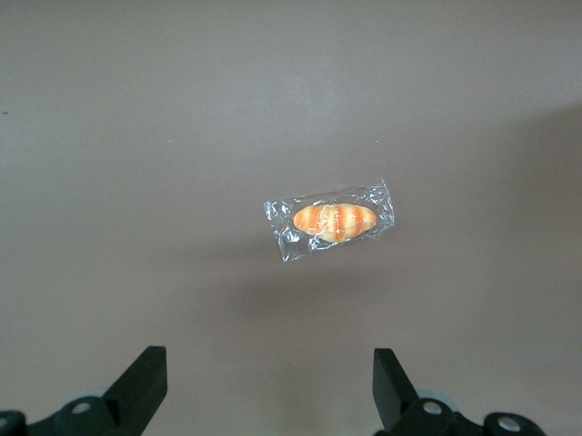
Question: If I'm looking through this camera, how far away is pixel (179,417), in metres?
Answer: 0.651

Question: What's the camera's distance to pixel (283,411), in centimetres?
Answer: 64.8

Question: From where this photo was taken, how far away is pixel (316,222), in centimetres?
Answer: 56.8

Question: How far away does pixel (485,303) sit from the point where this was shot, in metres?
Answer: 0.614

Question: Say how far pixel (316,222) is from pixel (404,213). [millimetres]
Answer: 151

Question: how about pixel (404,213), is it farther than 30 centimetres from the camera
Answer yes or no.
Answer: yes

